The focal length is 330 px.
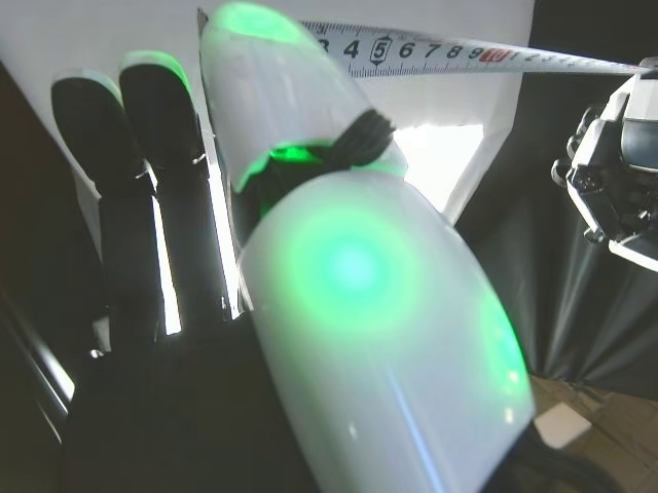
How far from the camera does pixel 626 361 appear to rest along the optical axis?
63.8cm

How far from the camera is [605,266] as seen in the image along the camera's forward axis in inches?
22.12

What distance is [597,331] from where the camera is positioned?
0.635m
